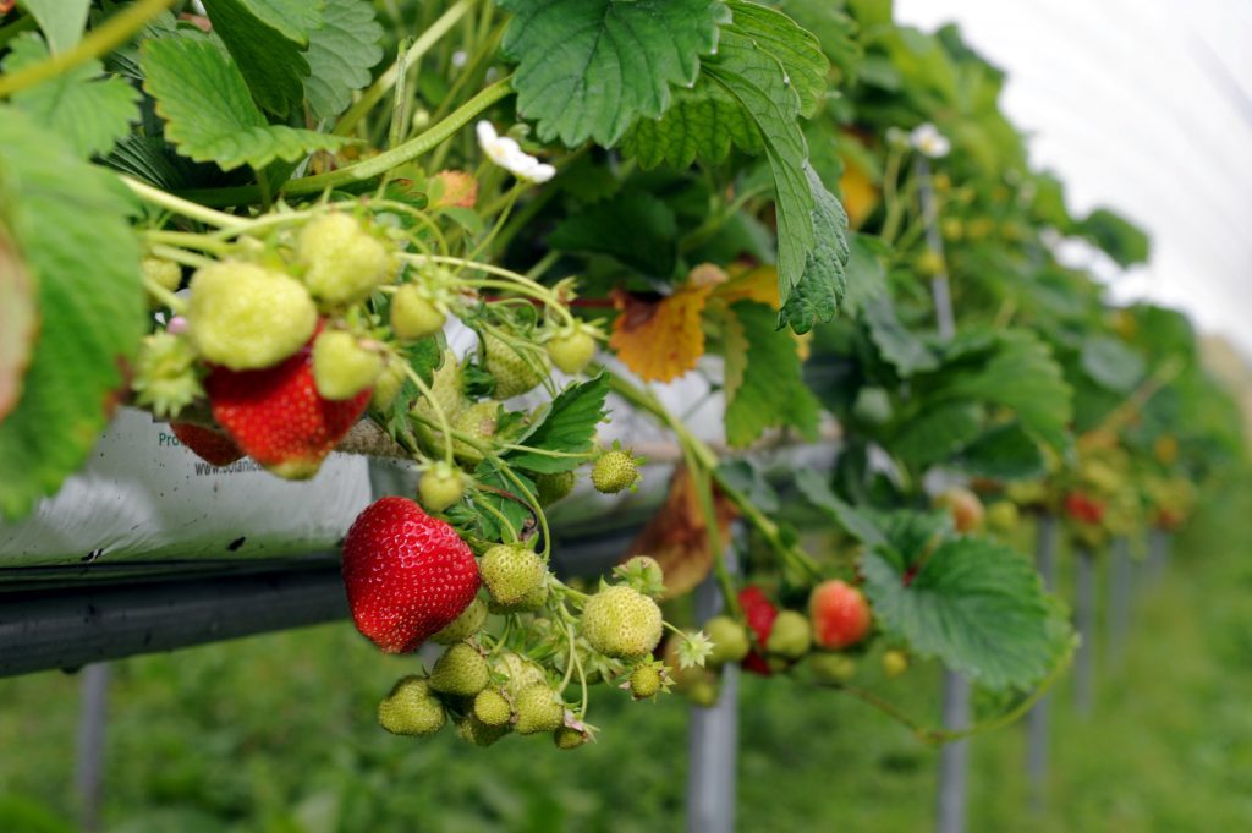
> Need the green strawberry leaf @ 973,610's length. [centimetres]
Approximately 9.7 centimeters
> will need to grip the pale green strawberry cluster @ 538,655, how wide is it
[centimetres]
Approximately 8.6 centimeters
> Set the gripper width for the ripe red strawberry @ 281,414: how wide is it? [centimetres]
Approximately 3.5 centimeters
> How much is the width of the green unripe strawberry @ 248,314? [centimetres]
Approximately 2.8 centimeters
> What's the z-distance of the green unripe strawberry @ 248,314 from the camera? [centimetres]
Approximately 38.4 centimeters
